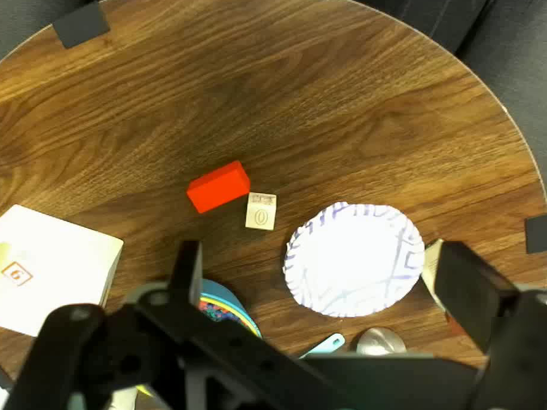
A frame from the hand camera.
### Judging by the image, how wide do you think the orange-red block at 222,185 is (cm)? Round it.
Approximately 3 cm

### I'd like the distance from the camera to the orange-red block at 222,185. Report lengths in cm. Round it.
Approximately 45 cm

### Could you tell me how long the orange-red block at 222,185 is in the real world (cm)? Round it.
Approximately 6 cm

